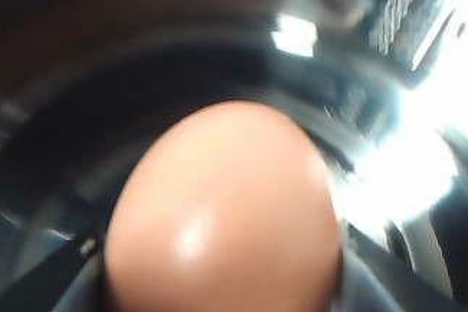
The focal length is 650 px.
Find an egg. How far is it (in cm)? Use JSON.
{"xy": [223, 248], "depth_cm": 9.8}
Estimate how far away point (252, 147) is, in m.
0.110
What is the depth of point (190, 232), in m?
0.099
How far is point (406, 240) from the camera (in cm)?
22.3
